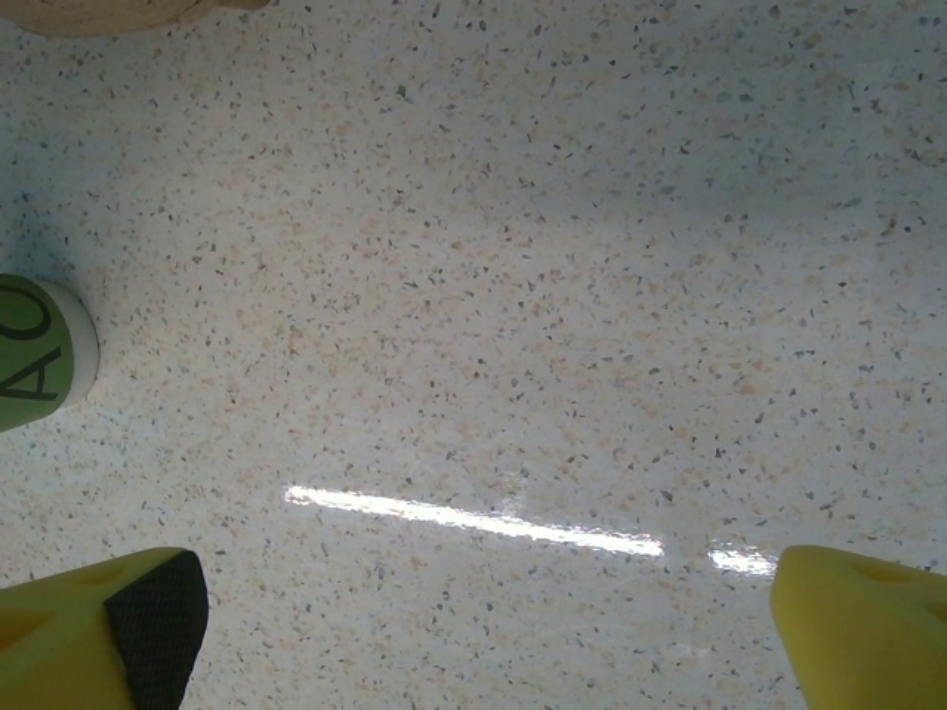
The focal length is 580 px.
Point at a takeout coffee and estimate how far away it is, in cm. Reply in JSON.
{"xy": [28, 354], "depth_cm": 23.2}
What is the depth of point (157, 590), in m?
0.082
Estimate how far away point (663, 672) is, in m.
0.209
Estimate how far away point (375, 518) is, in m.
0.234
